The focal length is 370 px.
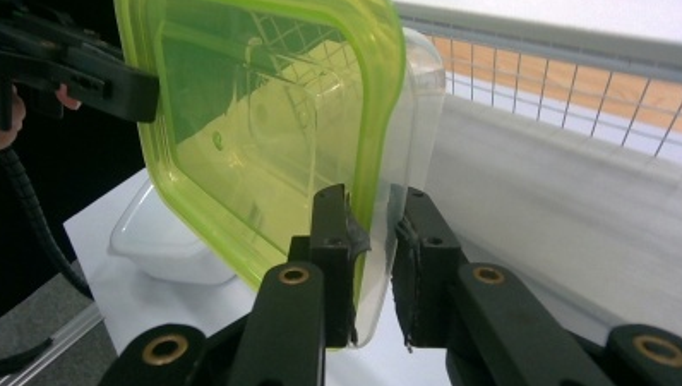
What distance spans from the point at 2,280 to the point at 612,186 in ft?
4.980

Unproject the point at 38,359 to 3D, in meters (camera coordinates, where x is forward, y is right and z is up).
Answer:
(1.138, -0.943, -0.518)

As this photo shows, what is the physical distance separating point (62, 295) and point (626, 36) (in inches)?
64.46

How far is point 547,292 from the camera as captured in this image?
28.4 cm

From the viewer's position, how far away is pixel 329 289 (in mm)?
74

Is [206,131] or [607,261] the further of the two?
[607,261]

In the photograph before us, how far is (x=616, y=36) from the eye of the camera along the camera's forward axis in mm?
143

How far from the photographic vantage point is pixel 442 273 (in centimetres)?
7.4

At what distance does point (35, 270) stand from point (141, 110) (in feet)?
4.406

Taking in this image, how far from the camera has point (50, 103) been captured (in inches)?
7.73

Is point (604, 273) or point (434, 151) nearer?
point (604, 273)

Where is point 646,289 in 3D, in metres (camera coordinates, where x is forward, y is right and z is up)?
(0.254, 0.208, -0.065)

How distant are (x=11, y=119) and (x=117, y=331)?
25.2 centimetres

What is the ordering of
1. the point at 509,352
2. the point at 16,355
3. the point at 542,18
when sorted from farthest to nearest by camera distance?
the point at 16,355 → the point at 542,18 → the point at 509,352

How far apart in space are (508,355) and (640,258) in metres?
0.292

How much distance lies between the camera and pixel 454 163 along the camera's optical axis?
1.224 ft

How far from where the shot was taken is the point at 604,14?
6.06 inches

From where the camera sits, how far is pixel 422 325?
0.077 metres

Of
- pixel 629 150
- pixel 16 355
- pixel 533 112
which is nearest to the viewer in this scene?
pixel 629 150

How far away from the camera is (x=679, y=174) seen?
0.303 m

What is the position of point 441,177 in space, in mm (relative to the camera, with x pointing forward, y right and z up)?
(366, 98, 15)

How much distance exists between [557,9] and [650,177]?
0.223 metres
